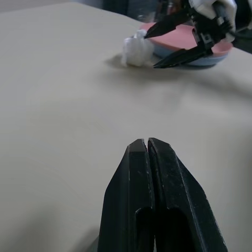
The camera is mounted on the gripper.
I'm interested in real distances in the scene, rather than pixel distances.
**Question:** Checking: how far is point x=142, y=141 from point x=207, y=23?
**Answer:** about 24.2 cm

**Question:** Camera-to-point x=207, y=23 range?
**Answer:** about 26.3 cm

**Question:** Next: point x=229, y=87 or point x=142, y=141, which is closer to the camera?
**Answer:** point x=142, y=141

